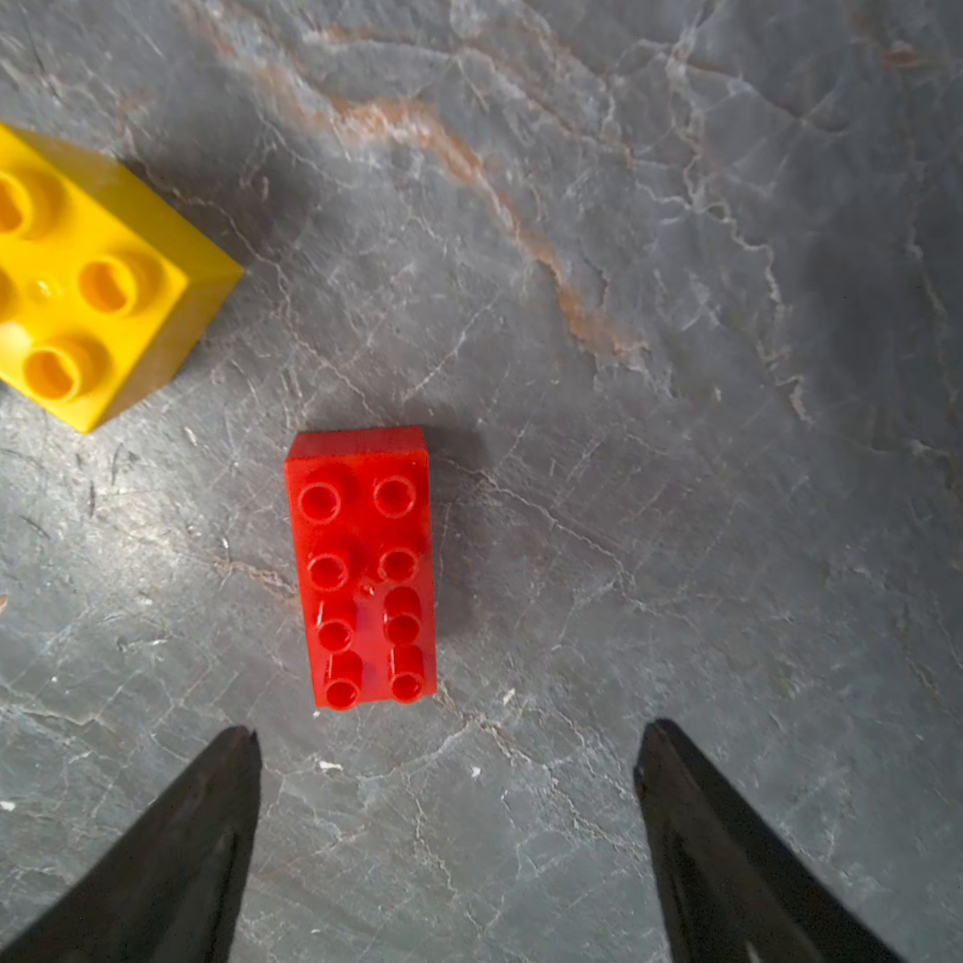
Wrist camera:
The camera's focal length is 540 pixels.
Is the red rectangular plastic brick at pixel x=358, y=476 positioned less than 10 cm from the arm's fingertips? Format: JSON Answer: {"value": true}
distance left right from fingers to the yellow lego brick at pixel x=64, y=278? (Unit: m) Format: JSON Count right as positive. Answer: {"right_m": -0.059}
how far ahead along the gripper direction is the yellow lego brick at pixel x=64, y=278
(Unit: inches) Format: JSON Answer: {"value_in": 0.9}
